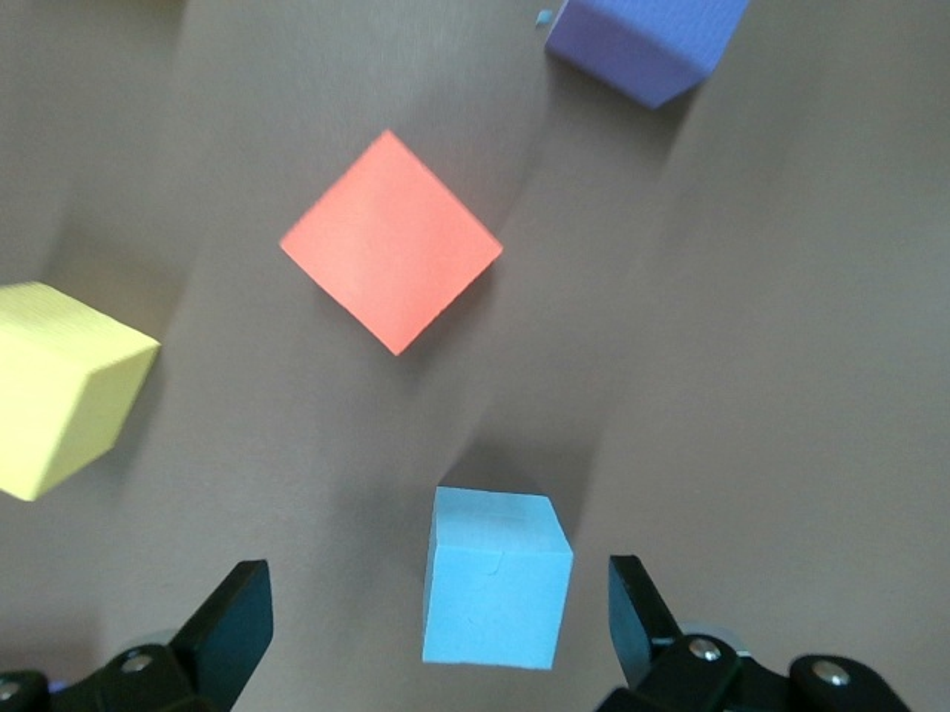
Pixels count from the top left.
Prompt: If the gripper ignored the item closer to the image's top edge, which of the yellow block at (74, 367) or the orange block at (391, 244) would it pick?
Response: the yellow block

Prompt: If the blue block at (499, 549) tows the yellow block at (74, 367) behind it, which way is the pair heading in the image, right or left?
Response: right

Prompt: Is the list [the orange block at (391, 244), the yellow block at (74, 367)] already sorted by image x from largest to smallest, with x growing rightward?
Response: yes

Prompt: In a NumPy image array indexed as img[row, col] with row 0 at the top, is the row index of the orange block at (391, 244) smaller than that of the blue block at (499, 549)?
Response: yes

